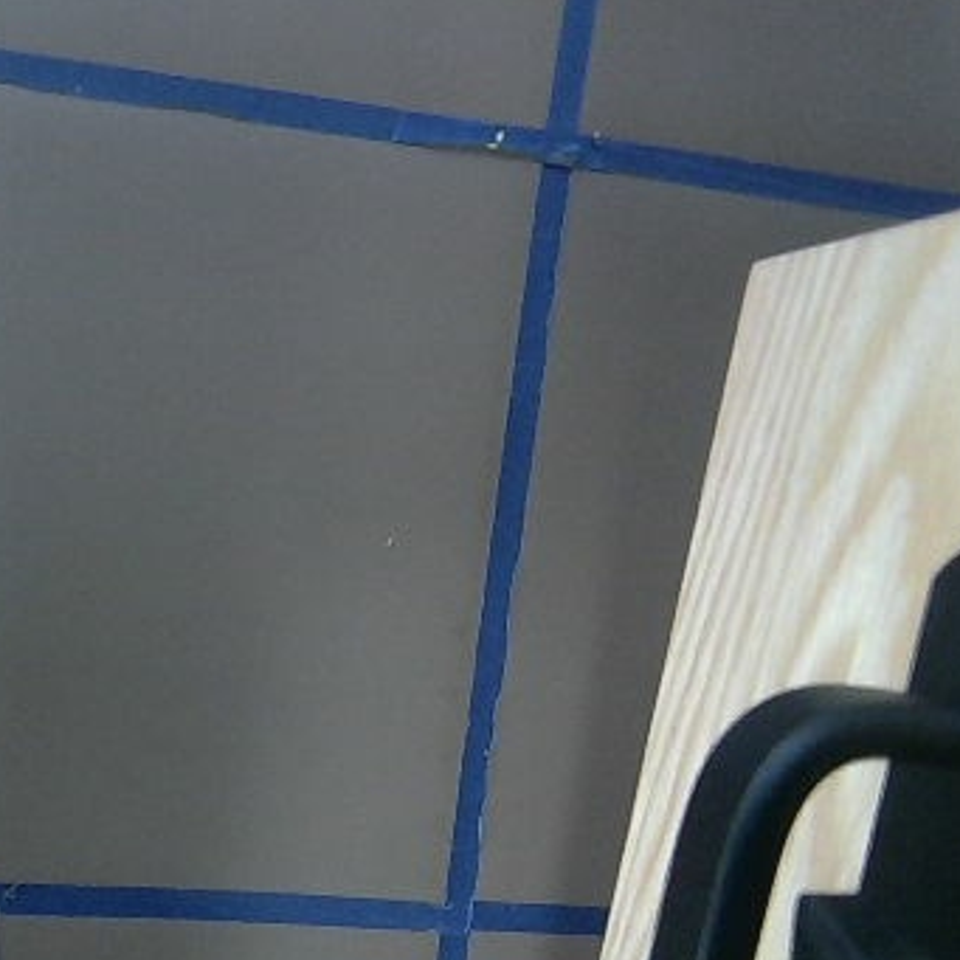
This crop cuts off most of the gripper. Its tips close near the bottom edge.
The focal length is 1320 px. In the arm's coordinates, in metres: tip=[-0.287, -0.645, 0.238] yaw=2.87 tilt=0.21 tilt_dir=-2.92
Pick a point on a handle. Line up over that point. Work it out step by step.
Handle: at (702, 921)
Going straight down, the gripper lands at: (211, 653)
Error right in the picture ≈ 0.034 m
Error up in the picture ≈ 0.002 m
Picture right, in the arm's axes = (cos(yaw), sin(yaw)) = (cos(2.87), sin(2.87)) = (-0.963, 0.268)
Picture up, in the arm's axes = (-sin(yaw), cos(yaw)) = (-0.268, -0.963)
Move = error right · picture right + error up · picture up = 0.034 · (-0.963, 0.268) + 0.002 · (-0.268, -0.963) = (-0.033, 0.007) m
Target = tip + move = (-0.287, -0.645) + (-0.033, 0.007) = (-0.320, -0.638) m
Distance to move = √((-0.033)² + 0.007²) = 0.034 m
Already lined up (within 0.02 m)? 0.034 ≥ 0.02, so no
